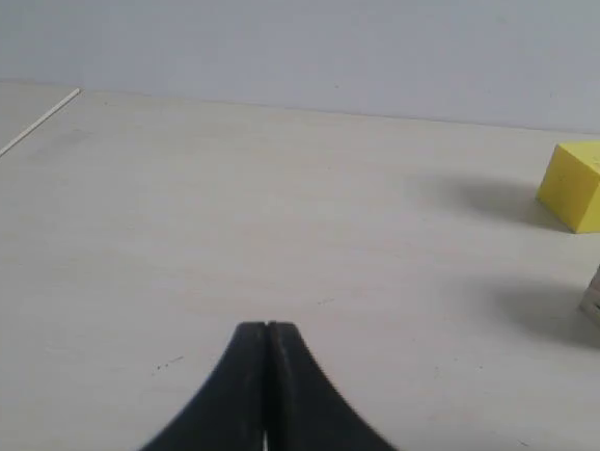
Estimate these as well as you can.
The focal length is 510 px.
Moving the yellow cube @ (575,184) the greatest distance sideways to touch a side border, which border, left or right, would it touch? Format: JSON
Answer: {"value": "left"}
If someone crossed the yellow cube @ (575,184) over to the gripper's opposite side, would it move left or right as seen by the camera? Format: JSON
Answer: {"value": "left"}
